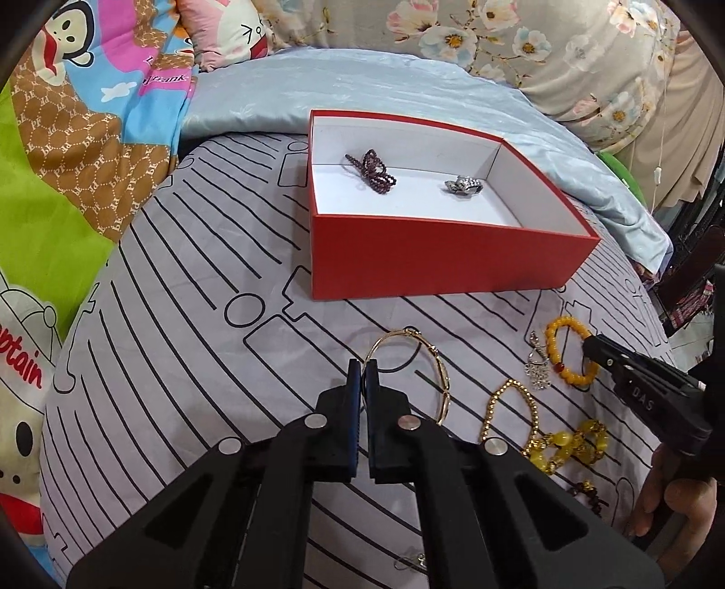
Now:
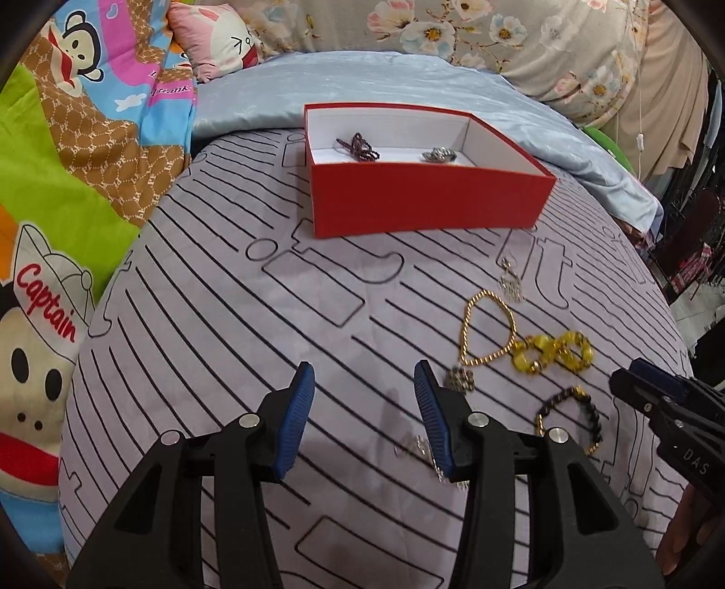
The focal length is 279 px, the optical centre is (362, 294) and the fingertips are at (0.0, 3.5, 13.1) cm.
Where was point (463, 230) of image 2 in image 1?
[490, 294]
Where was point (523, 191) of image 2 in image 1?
[563, 253]
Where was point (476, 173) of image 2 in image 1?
[518, 233]
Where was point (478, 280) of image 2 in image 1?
[504, 365]
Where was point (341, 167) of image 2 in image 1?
[351, 219]
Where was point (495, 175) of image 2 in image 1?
[538, 235]
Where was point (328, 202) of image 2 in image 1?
[331, 260]
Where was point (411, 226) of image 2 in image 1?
[432, 288]
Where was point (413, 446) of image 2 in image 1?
[415, 560]
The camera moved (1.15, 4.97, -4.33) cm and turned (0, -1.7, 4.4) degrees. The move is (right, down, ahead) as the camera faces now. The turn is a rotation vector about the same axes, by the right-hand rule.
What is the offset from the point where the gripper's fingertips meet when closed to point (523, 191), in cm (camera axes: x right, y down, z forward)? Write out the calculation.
Match in image 1: (563, 253)
Lens distortion: too large to triangulate
Depth by eye ≈ 20.9 cm
Right of the camera ≈ 14.4 cm
Down from the camera ≈ -9.2 cm
From the fingertips = (right, down, depth) - fingertips = (14.4, -9.2, 20.9) - (0.0, 3.5, 13.1) = (14.4, -12.7, 7.8) cm
Between the fingers? no
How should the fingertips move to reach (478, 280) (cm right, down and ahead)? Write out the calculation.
Match in image 1: (504, 365)
Lens distortion: too large to triangulate
Depth by eye ≈ 20.4 cm
Right of the camera ≈ 9.0 cm
Down from the camera ≈ -1.1 cm
From the fingertips = (right, down, depth) - fingertips = (9.0, -1.1, 20.4) - (0.0, 3.5, 13.1) = (9.0, -4.6, 7.3) cm
Between the fingers? no
